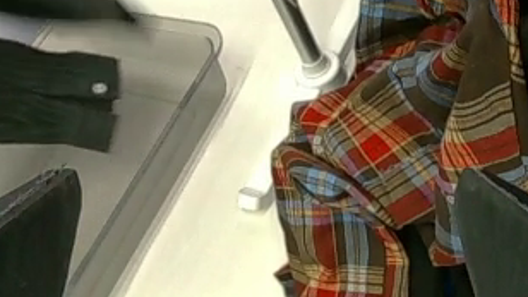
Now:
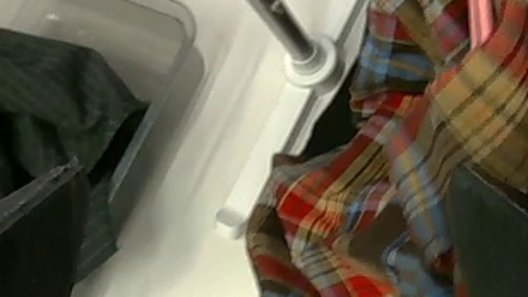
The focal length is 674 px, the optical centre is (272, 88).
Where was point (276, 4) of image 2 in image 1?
out of view
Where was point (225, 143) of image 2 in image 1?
[245, 144]
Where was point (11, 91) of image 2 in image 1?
[62, 94]
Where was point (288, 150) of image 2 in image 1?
hidden
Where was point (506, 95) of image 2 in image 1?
out of view
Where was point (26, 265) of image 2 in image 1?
on the gripper
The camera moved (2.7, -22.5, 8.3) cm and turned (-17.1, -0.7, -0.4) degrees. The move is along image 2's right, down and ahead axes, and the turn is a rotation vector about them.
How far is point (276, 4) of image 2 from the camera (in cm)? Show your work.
Same point in image 1: out of view, so can't triangulate
Depth by eye: about 55.3 cm
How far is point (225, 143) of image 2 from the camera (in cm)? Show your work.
Same point in image 1: (245, 144)
Lens distortion: small
Corrected for the turn = (245, 144) rotated by (17.1, 0.7, 0.4) degrees = (253, -60)
Shift in y = -60 - 143 = -203 px
Pixels from centre = -60 - 88 = -148 px
Depth = (focal length * move down - pixels from centre * move ahead) / shift = (674 * (-22.5) - (-148) * 8.3) / (-203) = (-15165 - (-1228.4)) / (-203) = -13936.6 / (-203) = 68.7 cm
